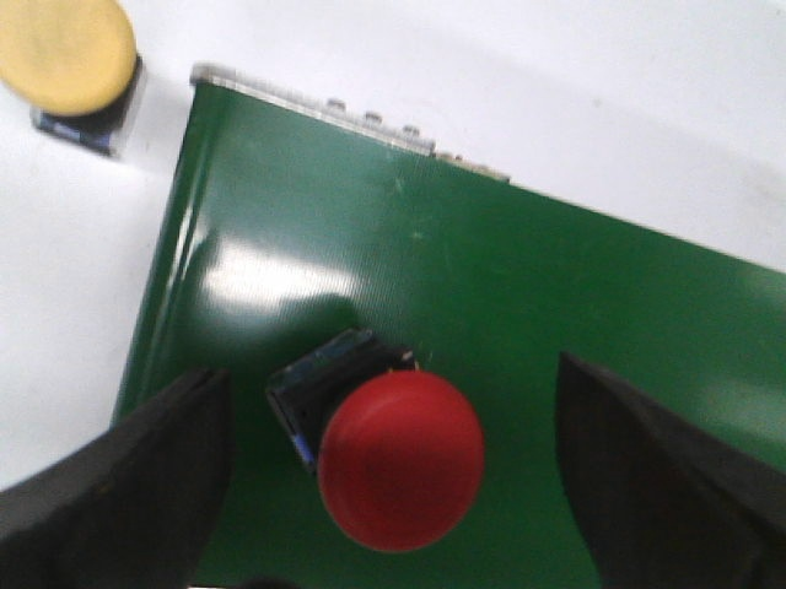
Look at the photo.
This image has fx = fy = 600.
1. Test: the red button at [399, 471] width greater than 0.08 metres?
nope
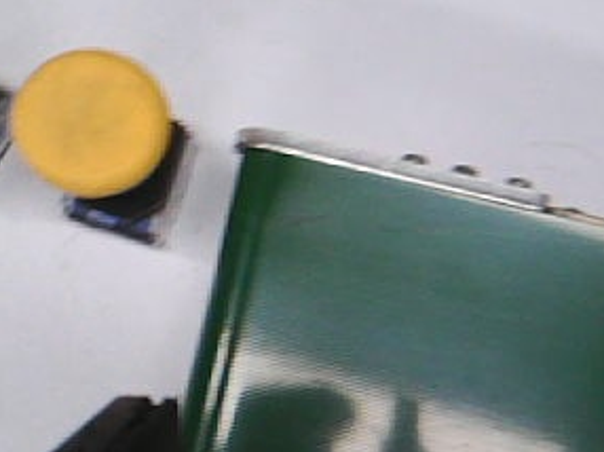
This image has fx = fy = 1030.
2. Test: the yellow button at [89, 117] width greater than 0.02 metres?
yep
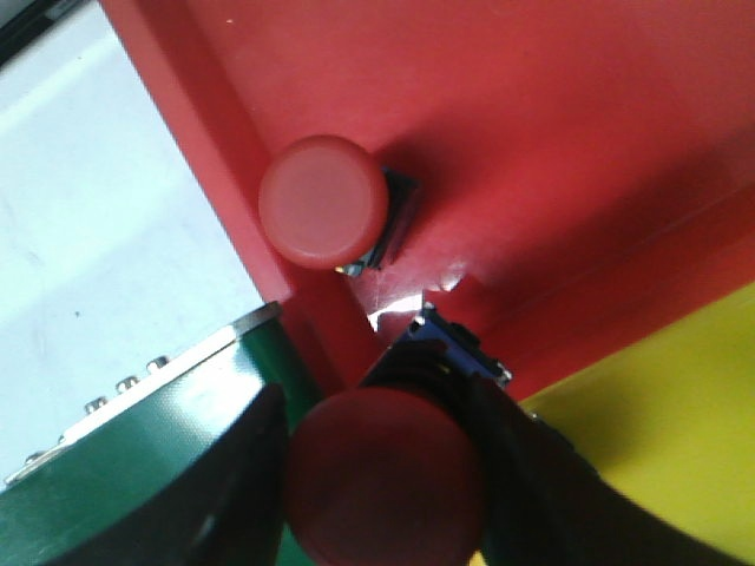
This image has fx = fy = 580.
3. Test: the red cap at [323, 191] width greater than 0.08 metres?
nope
